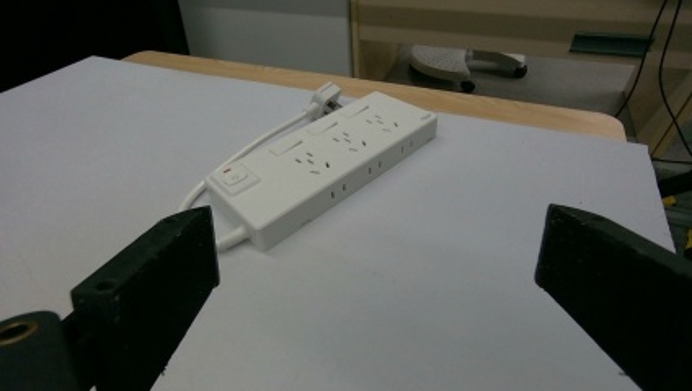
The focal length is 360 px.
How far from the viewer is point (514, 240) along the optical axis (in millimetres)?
260

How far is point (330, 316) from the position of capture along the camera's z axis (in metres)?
0.222

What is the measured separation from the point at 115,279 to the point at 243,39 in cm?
180.2

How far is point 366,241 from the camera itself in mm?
267

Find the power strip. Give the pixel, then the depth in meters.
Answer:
(322, 166), 0.298 meters

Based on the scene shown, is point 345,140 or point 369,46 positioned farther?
point 369,46

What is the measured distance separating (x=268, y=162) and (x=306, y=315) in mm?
140

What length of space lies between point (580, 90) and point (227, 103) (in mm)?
1894

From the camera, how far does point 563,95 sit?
1.720m

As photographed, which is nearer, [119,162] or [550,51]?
[119,162]

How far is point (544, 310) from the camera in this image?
0.713ft

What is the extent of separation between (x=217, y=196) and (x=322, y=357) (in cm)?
15.1

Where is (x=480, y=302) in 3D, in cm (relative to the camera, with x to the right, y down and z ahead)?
(8.6, 6.8, 22.4)

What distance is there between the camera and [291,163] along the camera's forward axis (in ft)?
0.998

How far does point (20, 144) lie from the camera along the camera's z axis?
1.324 feet

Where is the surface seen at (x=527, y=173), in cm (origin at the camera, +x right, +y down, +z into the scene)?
(16.4, -1.9, 31.7)

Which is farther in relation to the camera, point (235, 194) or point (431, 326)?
point (235, 194)

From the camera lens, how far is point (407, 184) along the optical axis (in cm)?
31.4
